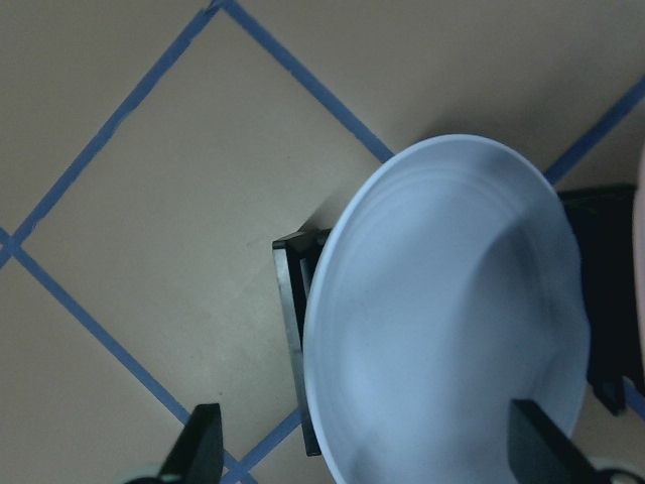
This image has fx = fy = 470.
estimated 3D distance, the spot at (352, 31) to the spot at (266, 111)	0.075 metres.
depth reading for the spot at (432, 305)	0.252 metres.
straight-line distance the spot at (430, 55) to the spot at (254, 174)	0.138 metres.
the spot at (199, 108) z-depth	0.318 metres.
the spot at (32, 157) camera range	0.334 metres.
the spot at (254, 174) distance from viewpoint	0.318 metres.
